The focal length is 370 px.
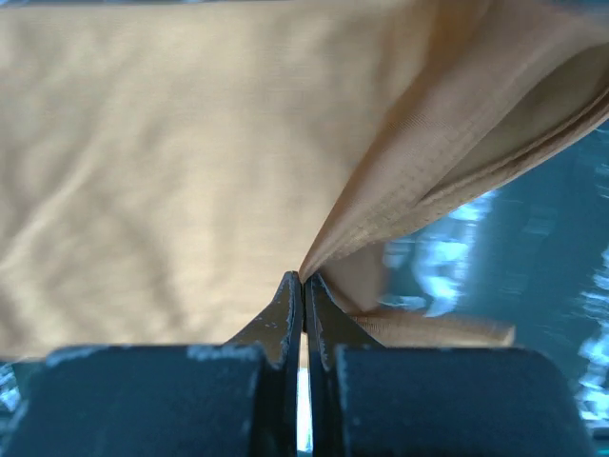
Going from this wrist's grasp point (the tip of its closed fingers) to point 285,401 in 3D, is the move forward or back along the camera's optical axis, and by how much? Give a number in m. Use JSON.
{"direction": "back", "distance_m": 0.096}

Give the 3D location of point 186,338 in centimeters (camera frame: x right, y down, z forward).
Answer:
(-9.2, 8.0, 28.1)

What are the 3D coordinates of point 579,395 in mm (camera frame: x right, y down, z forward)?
(208, 125, 282)

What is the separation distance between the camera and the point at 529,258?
0.246 meters

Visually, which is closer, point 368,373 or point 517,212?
point 368,373

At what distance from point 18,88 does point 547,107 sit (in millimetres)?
310

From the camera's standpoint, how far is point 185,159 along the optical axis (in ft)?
0.767

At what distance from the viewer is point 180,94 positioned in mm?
221

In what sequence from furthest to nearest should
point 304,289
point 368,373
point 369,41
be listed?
point 369,41 > point 304,289 > point 368,373

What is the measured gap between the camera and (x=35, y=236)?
257mm

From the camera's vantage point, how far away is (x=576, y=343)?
26.7cm

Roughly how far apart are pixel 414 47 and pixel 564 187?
127 mm

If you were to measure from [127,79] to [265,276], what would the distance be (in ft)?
0.490

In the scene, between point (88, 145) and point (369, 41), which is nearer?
point (369, 41)

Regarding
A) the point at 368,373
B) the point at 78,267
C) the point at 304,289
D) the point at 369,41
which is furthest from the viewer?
the point at 78,267

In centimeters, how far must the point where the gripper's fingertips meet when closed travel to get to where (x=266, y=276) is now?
11.4

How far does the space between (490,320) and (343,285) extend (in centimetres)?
11.0

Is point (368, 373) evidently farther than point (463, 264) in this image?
No

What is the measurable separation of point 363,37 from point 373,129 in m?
0.050

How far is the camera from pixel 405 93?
0.216 m

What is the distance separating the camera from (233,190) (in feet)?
0.785

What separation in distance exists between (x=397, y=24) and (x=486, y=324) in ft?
0.674

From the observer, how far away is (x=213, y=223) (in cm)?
24.8

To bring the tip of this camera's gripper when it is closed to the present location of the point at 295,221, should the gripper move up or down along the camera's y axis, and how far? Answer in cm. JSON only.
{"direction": "up", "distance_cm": 2.7}

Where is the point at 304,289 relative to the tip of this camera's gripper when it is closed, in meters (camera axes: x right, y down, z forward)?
(0.000, -0.001, -0.028)

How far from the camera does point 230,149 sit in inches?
9.08

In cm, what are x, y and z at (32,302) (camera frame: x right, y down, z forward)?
(-20.6, 5.2, 27.6)
